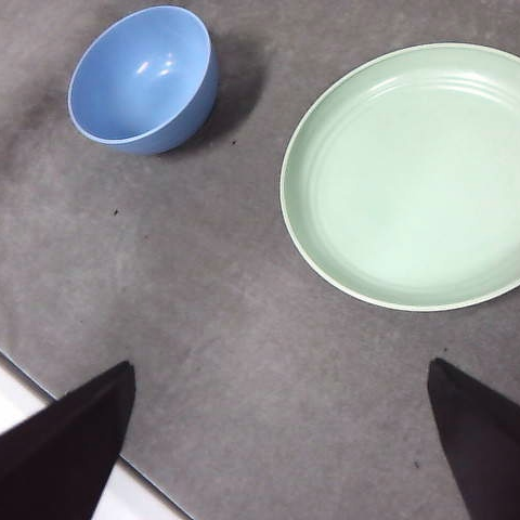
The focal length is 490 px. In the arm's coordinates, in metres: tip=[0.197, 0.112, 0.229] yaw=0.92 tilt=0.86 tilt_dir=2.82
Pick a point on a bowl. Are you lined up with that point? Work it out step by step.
Bowl: at (144, 79)
Where the gripper would land if lowered vertically: (399, 440)
Error right in the image ≈ -0.201 m
Error up in the image ≈ 0.322 m
Image right, in the arm's axes = (cos(yaw), sin(yaw)) = (cos(0.92), sin(0.92)) = (0.606, 0.796)
Image up, in the arm's axes = (-sin(yaw), cos(yaw)) = (-0.796, 0.606)
Move = error right * image right + error up * image up = -0.201 * (0.606, 0.796) + 0.322 * (-0.796, 0.606) = (-0.378, 0.035) m
New position = tip + move = (0.197, 0.112) + (-0.378, 0.035) = (-0.181, 0.147) m
Distance to move = sqrt((-0.378)^2 + 0.035^2) = 0.380 m
Lined up (within 0.02 m)? 0.380 >= 0.02, so no
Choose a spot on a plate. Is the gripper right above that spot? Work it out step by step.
Plate: at (436, 174)
Where the gripper would land if lowered vertically: (399, 440)
Error right in the image ≈ 0.044 m
Error up in the image ≈ 0.177 m
Image right, in the arm's axes = (cos(yaw), sin(yaw)) = (cos(0.92), sin(0.92)) = (0.606, 0.796)
Image up, in the arm's axes = (-sin(yaw), cos(yaw)) = (-0.796, 0.606)
Move = error right * image right + error up * image up = 0.044 * (0.606, 0.796) + 0.177 * (-0.796, 0.606) = (-0.114, 0.142) m
New position = tip + move = (0.197, 0.112) + (-0.114, 0.142) = (0.083, 0.254) m
Distance to move = sqrt((-0.114)^2 + 0.142^2) = 0.182 m
Lined up (within 0.02 m)? 0.182 >= 0.02, so no
